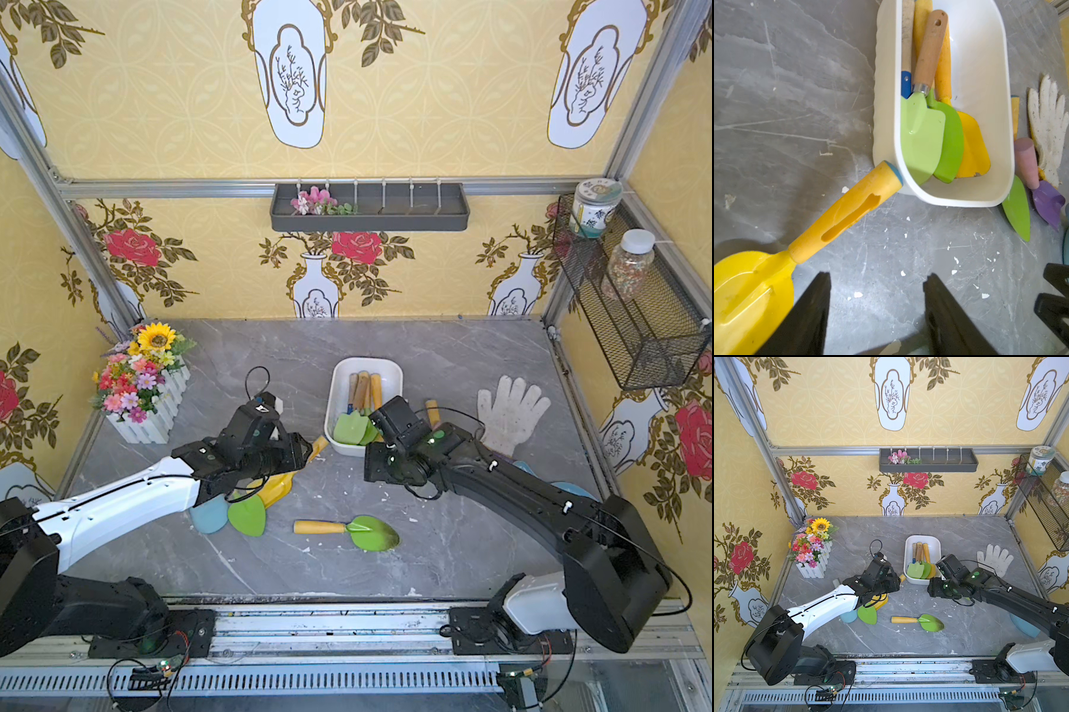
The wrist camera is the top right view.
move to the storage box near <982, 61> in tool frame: 148 millimetres to the right, then 92 millimetres up, then 236 millimetres forward
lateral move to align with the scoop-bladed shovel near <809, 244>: 49 millimetres to the left
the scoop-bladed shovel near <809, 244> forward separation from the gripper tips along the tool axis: 49 millimetres
